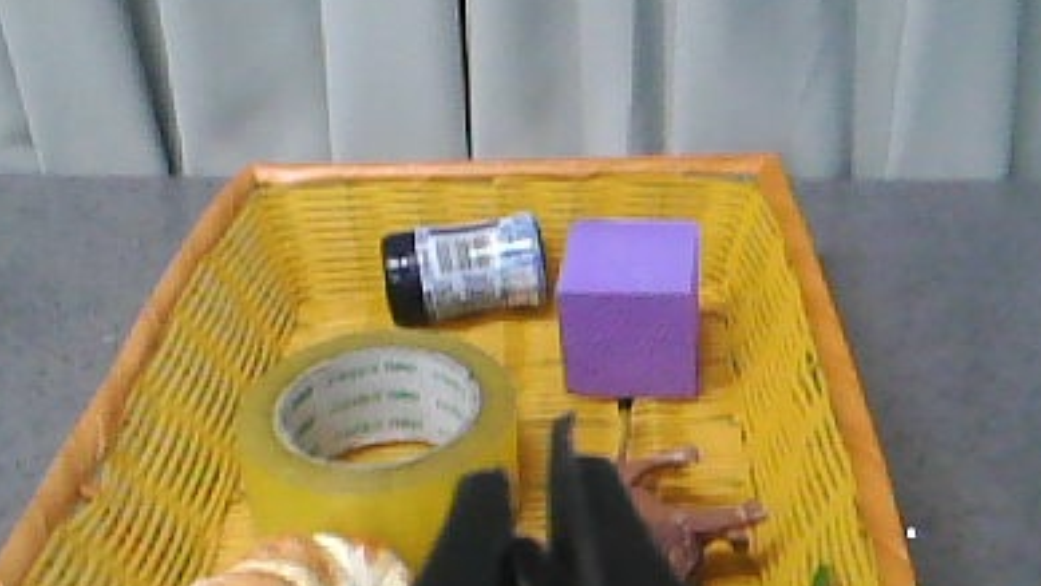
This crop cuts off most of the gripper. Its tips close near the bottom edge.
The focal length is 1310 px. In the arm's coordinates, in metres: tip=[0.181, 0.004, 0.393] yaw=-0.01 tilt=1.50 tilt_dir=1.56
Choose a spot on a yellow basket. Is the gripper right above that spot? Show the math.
Yellow basket: pixel (846, 482)
Where the gripper would land: below the image
Error right in the image ~ 0.099 m
Error up in the image ~ 0.291 m
Image right, in the arm's axes = (cos(yaw), sin(yaw)) = (cos(-0.01), sin(-0.01)) = (1.000, -0.010)
Image up, in the arm's axes = (-sin(yaw), cos(yaw)) = (0.010, 1.000)
Move = error right * image right + error up * image up = 0.099 * (1.000, -0.010) + 0.291 * (0.010, 1.000) = (0.102, 0.290) m
Goal = tip + move = (0.181, 0.004) + (0.102, 0.290) = (0.283, 0.294) m
Length of the move = sqrt(0.102**2 + 0.290**2) = 0.307 m
Lined up (within 0.02 m)? 0.307 >= 0.02, so no
